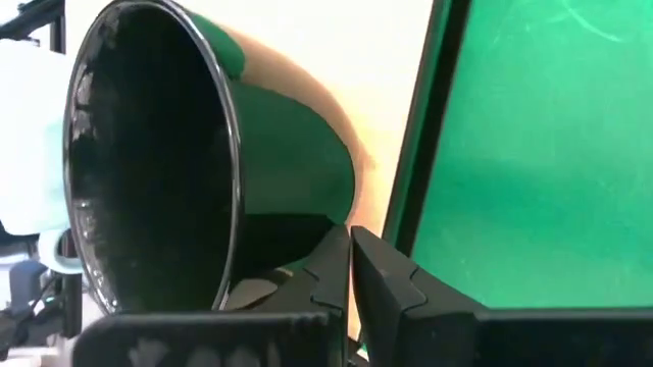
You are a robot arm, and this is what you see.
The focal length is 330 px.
1. Which one is more distant from the lens: pixel (360, 110) or pixel (310, 330)?
Pixel (360, 110).
2. Find the black mug. Give the pixel, then the depth in cm. Write missing for anything that's not in the picture.
(204, 162), 16 centimetres
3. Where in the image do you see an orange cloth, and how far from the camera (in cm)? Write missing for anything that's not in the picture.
missing
